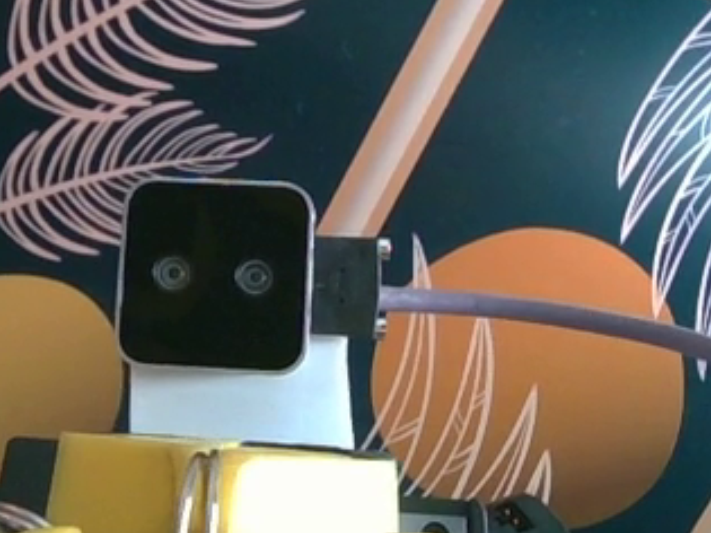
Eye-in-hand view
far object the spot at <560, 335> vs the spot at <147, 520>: The spot at <560, 335>
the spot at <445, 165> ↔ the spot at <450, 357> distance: 14.3 cm
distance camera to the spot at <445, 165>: 67.6 cm
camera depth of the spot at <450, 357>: 69.0 cm
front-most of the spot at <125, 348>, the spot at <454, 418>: The spot at <125, 348>
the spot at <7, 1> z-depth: 65.2 cm
